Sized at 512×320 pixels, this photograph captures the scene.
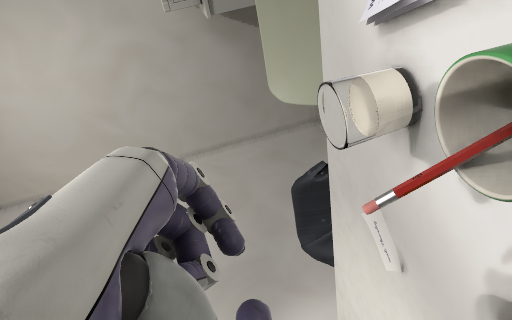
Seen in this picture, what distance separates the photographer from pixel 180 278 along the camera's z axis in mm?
99

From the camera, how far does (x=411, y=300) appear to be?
1.822 feet

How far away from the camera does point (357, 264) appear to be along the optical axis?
767 millimetres

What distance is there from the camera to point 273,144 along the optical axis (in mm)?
2842

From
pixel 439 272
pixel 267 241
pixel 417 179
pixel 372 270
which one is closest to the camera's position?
pixel 417 179

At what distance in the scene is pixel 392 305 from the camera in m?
0.638

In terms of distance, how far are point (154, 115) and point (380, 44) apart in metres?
2.397

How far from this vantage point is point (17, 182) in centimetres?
265.4

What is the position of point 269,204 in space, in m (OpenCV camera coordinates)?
(0.086, 0.285, 2.279)

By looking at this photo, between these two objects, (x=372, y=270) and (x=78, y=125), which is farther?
(x=78, y=125)

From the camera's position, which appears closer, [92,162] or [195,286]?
[195,286]

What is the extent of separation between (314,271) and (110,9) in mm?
1966

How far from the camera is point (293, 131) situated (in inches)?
116.23

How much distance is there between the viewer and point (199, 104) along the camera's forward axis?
8.827 feet

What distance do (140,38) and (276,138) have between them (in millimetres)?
1253

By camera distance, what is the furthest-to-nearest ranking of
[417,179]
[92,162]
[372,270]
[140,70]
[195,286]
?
[92,162]
[140,70]
[372,270]
[417,179]
[195,286]

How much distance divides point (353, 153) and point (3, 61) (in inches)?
96.00

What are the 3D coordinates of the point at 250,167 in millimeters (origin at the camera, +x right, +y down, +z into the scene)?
(-41, 56, 2641)

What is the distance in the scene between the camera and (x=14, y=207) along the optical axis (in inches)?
107.33

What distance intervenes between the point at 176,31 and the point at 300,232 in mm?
1714

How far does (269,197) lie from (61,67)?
159.8 cm

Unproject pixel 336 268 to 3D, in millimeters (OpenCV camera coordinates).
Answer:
(215, 290, 952)

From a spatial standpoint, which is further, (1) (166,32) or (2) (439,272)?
(1) (166,32)
